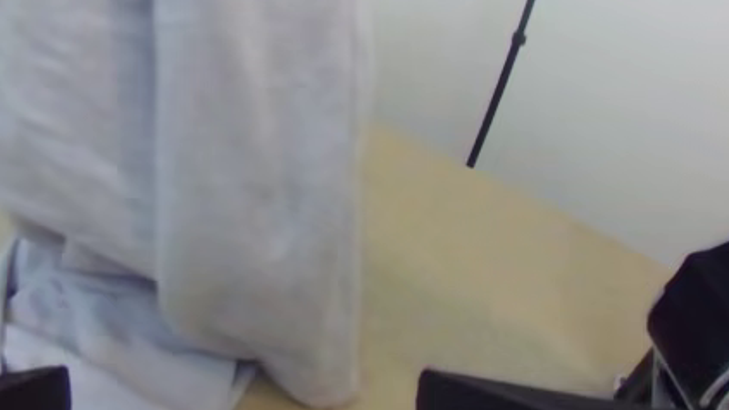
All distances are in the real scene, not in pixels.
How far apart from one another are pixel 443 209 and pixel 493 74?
1424mm

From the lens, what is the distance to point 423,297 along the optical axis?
0.41 meters

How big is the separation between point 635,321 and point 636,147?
1329 millimetres

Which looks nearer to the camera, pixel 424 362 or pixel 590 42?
pixel 424 362

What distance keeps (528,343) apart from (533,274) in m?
0.09

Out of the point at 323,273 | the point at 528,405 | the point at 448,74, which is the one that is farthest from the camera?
the point at 448,74

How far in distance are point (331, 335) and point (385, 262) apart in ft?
0.53

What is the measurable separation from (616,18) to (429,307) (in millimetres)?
1362

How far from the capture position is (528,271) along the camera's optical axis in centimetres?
47.1

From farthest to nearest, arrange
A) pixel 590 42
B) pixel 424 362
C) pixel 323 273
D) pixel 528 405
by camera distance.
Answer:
pixel 590 42 > pixel 424 362 > pixel 323 273 > pixel 528 405

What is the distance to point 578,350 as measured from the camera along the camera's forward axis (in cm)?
40.7

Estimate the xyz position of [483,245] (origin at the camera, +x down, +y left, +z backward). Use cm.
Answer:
(3.2, -9.8, -48.1)

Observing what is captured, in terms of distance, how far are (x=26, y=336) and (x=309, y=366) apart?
0.484 ft

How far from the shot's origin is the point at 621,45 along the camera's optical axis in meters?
1.49

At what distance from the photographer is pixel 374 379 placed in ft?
1.09

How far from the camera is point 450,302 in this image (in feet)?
1.35

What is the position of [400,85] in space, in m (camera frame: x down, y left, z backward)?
(-0.398, -0.128, -1.967)

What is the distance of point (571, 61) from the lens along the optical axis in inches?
62.22

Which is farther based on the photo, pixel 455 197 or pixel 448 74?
pixel 448 74

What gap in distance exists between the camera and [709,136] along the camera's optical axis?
1510mm

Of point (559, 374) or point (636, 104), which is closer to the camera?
point (559, 374)

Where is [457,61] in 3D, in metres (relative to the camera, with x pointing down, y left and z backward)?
(-0.456, -0.308, -1.857)

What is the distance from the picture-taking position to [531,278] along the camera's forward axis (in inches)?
18.29
